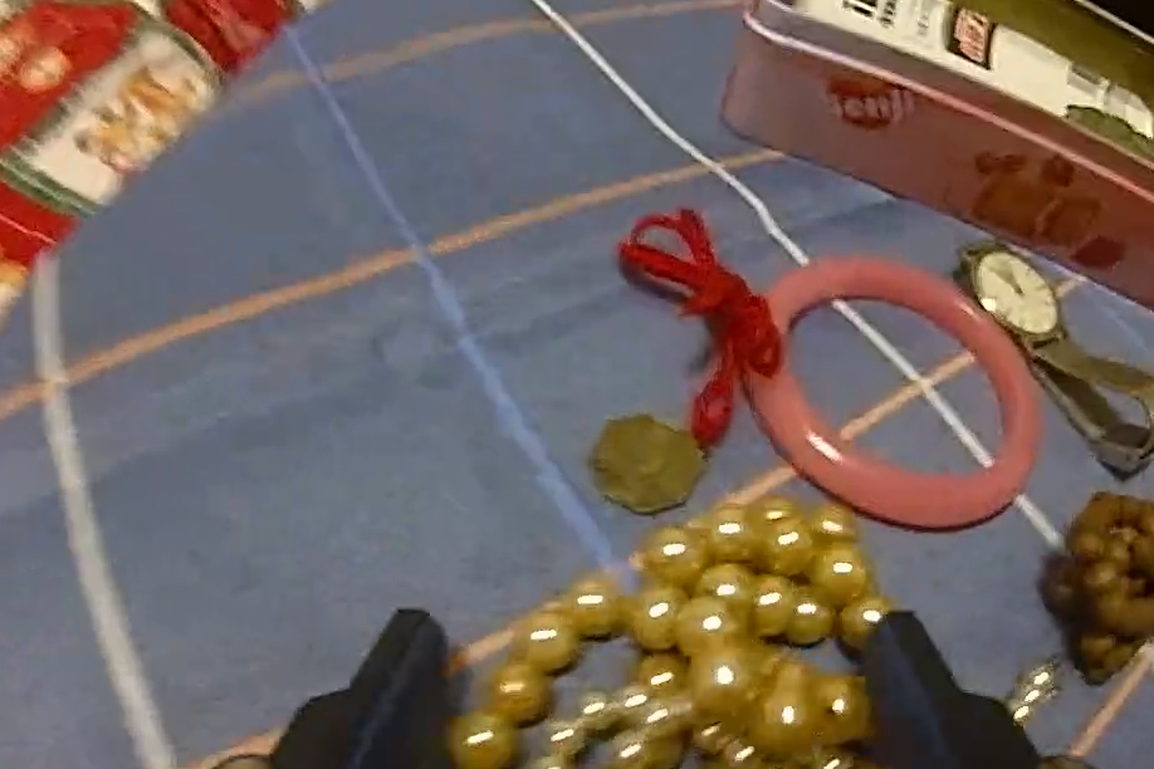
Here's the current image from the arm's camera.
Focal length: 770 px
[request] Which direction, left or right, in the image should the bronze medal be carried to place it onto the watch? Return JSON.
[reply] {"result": "right"}
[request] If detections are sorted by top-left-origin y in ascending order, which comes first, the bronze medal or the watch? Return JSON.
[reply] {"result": "the watch"}
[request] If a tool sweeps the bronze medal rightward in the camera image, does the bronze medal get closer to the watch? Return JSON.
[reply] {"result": "yes"}
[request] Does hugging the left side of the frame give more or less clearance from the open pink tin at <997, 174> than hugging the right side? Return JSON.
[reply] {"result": "more"}
